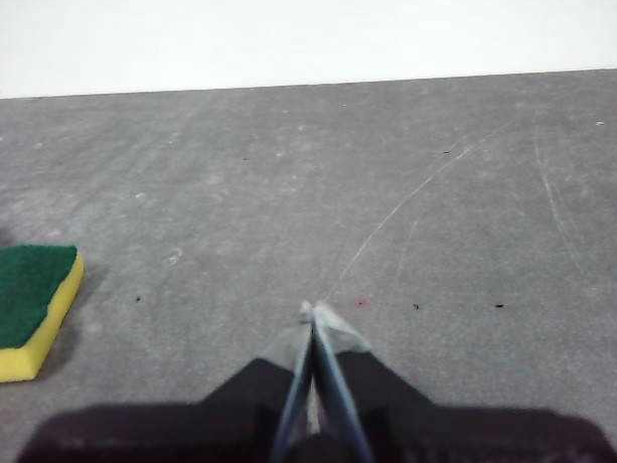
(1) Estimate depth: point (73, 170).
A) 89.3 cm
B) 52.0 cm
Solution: B)
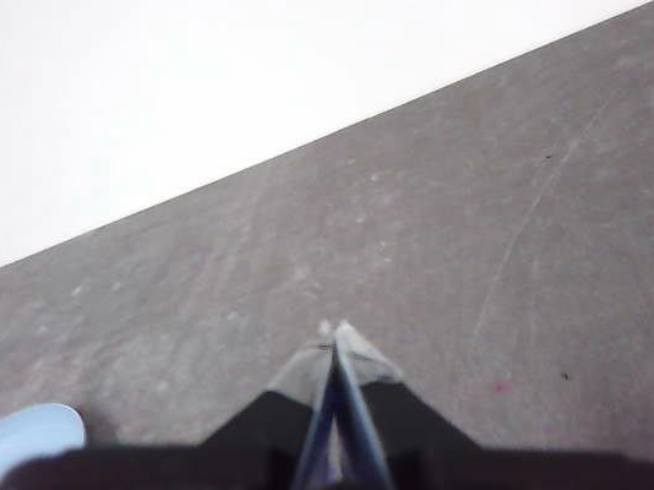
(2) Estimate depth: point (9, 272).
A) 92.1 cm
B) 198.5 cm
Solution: A)
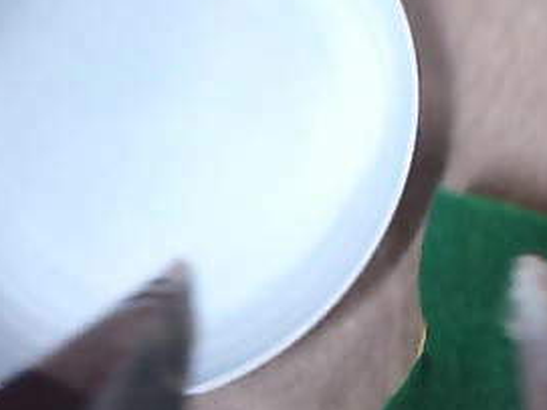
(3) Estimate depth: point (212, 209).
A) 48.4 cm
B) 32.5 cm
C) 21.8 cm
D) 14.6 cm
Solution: B)
